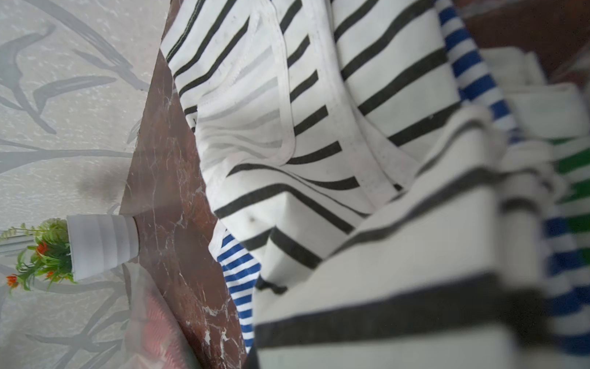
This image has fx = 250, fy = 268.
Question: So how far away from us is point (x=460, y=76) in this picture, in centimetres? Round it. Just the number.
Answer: 9

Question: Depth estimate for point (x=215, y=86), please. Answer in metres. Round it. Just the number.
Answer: 0.20

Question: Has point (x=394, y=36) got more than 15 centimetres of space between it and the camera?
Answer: no

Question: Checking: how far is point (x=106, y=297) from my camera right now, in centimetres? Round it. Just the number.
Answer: 74

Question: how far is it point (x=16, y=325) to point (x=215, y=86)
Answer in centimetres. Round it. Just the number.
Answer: 87

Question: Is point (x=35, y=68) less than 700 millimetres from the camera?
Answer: yes

